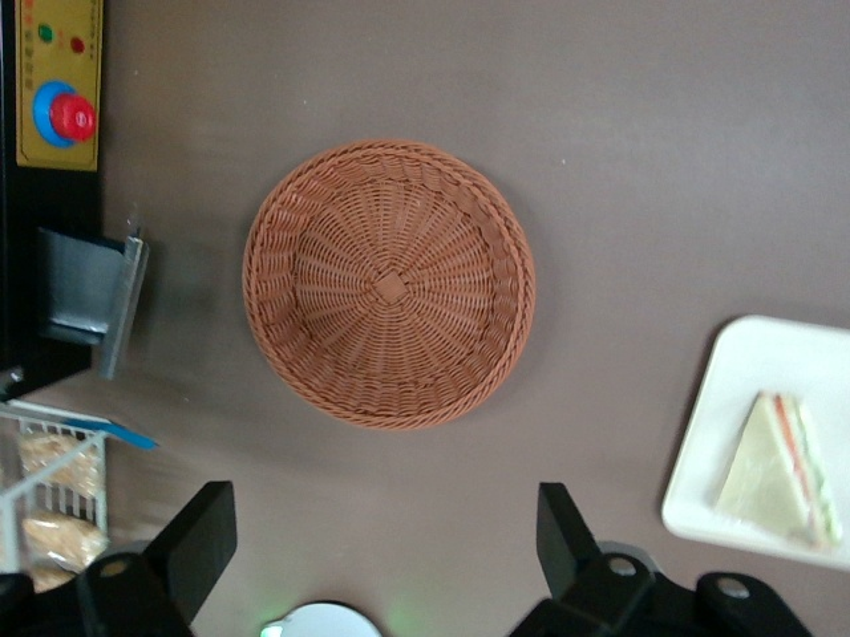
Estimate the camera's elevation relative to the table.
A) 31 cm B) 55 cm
B
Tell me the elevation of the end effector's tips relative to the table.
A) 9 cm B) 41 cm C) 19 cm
B
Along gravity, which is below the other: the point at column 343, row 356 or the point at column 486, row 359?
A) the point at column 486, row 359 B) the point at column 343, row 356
B
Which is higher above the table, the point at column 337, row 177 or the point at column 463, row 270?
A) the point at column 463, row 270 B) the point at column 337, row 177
B
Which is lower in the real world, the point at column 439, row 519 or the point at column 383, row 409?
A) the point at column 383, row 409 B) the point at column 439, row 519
B
